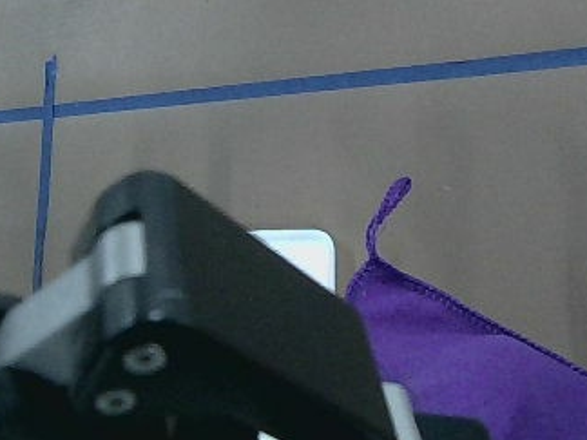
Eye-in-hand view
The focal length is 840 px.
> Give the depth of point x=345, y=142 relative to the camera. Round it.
Approximately 50 cm
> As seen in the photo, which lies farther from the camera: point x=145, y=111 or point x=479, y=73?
Point x=145, y=111
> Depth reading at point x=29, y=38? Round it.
Approximately 63 cm
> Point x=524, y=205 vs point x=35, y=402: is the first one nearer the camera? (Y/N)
N
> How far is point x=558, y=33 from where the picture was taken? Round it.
Approximately 45 cm
